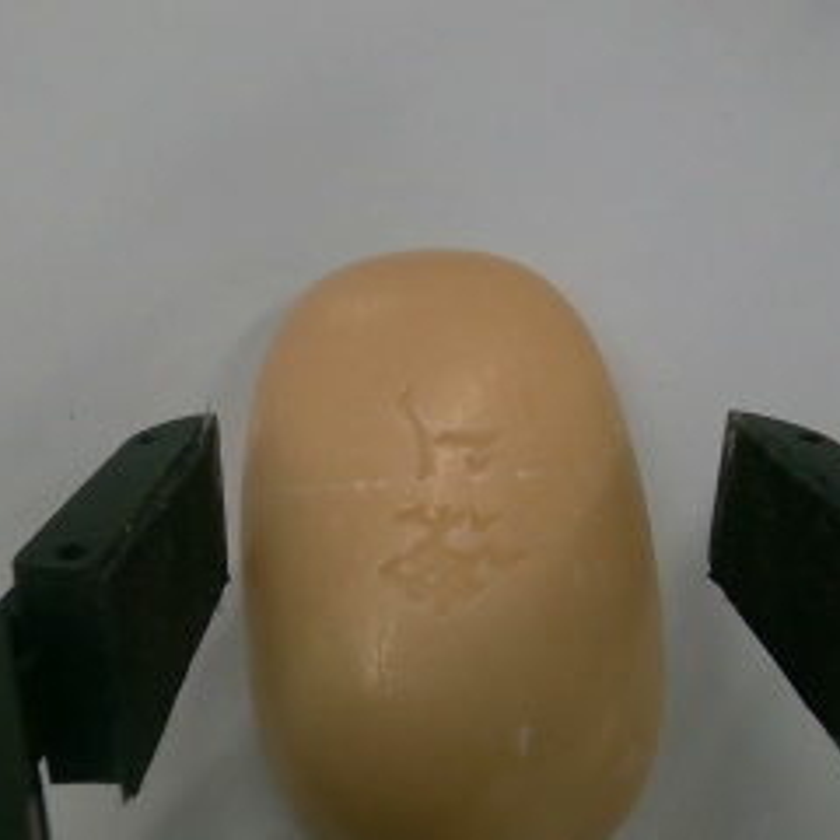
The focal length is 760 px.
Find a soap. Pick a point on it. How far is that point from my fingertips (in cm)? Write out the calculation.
Where the fingertips would meet: at (457, 470), depth ~ 11.4 cm
Soap: at (449, 589), depth ~ 9.5 cm
Ahead = object depth - fingertip depth = 9.5 - 11.4 = -1.9 cm
Right of the fingertips ~ -0.2 cm
Down from the fingertips ~ 1.4 cm
Distance = sqrt(ahead**2 + right**2 + down**2) = sqrt((-1.9)**2 + (-0.2)**2 + 1.4**2) = 2.4 cm
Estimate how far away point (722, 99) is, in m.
0.159
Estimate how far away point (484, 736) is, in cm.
9.0
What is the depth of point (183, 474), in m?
0.084
